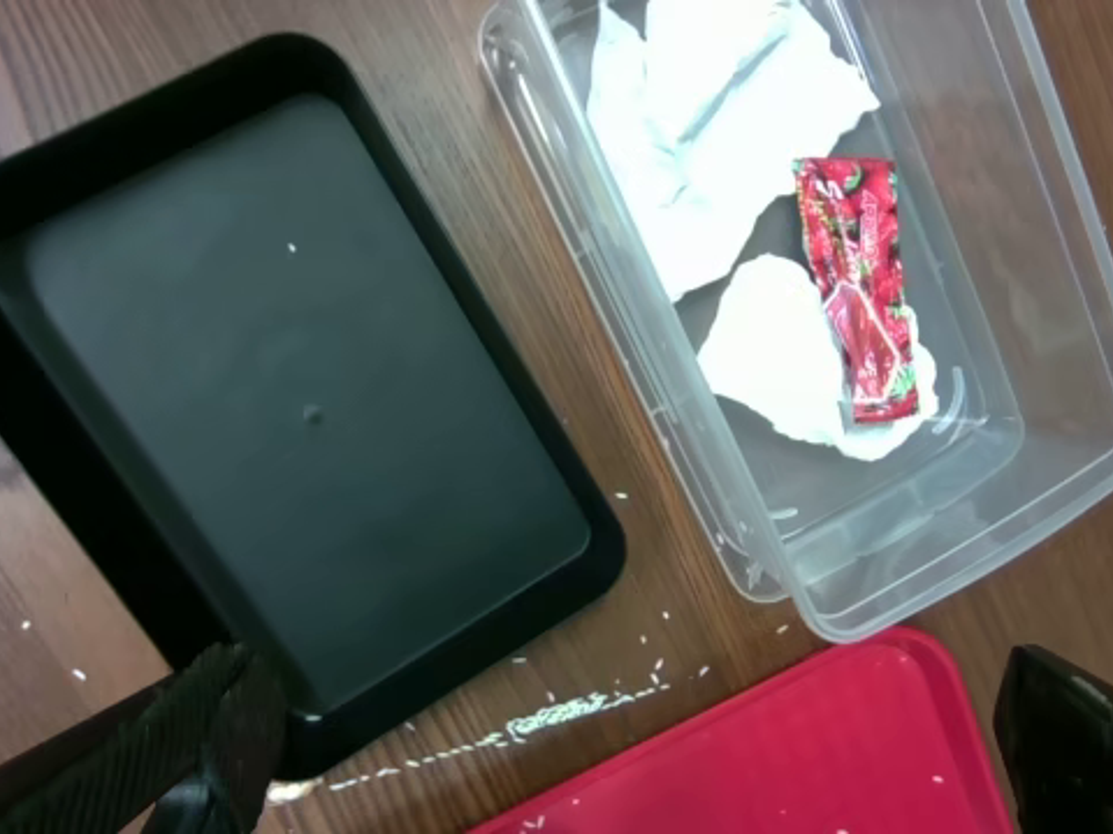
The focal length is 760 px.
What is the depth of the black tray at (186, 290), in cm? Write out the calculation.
True size: about 28.4 cm
Edge pixels: (87, 124), (432, 698)
Apparent size = sqrt((432 - 87)^2 + (698 - 124)^2) = 670 px
Distance = focal length * true size / apparent size = 760 * 28.4 / 670 = 32.2 cm
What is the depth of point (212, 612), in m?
0.337
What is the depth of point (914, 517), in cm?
40.5
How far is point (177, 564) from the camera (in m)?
0.333
